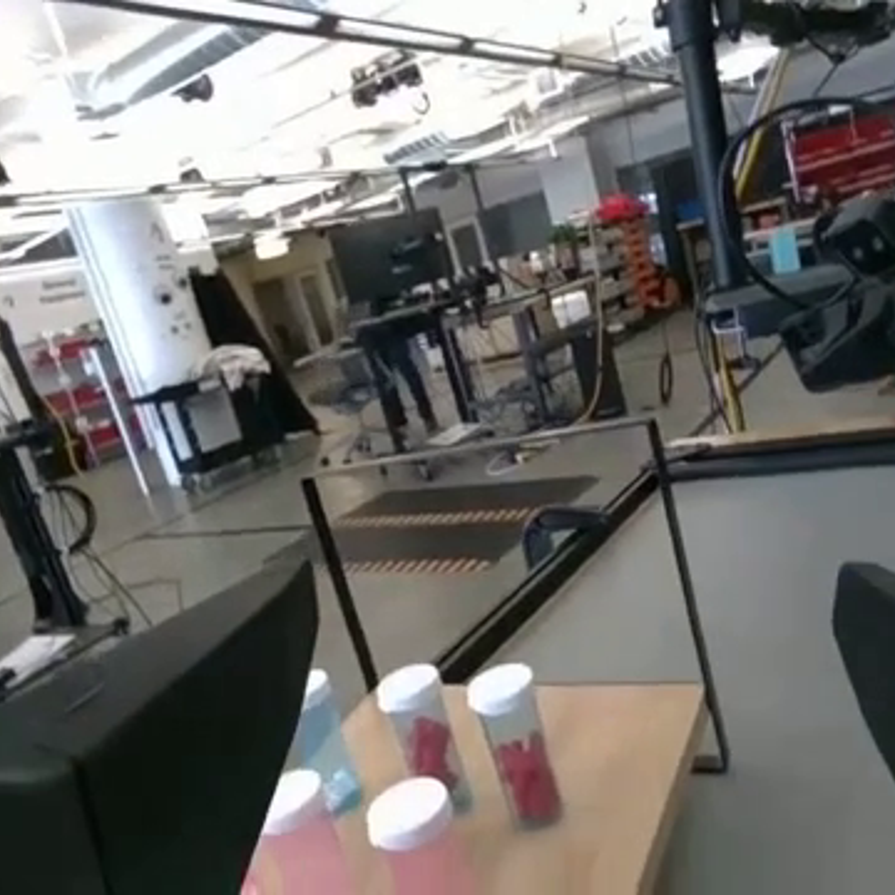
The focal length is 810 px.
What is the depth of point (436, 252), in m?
3.674
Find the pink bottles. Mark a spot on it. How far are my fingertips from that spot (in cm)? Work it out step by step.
Where the fingertips would meet: at (581, 596), depth ≈ 11.0 cm
Pink bottles: at (421, 853), depth ≈ 25.1 cm
Forward = object depth - fingertip depth = 25.1 - 11.0 = 14.1 cm
Right of the fingertips ≈ -3.7 cm
Down from the fingertips ≈ 10.5 cm
Straight-line distance = √(forward² + right² + down²) = √(14.1² + (-3.7)² + 10.5²) = 18.0 cm
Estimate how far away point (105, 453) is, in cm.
418.2
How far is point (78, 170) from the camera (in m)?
4.091
